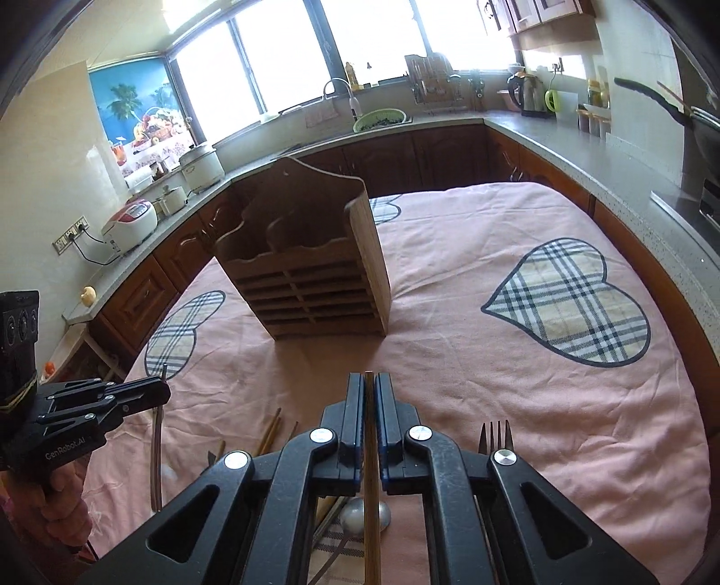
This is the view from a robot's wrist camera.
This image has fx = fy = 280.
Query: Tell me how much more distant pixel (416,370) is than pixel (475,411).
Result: 4.6 centimeters
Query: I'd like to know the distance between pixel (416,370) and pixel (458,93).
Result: 169.7 centimeters
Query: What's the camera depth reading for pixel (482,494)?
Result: 6.1 centimeters
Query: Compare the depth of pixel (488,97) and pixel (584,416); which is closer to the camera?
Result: Pixel (584,416)
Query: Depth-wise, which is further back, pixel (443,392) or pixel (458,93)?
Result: Pixel (458,93)
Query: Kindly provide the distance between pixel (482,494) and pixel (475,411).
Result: 15.2 centimeters
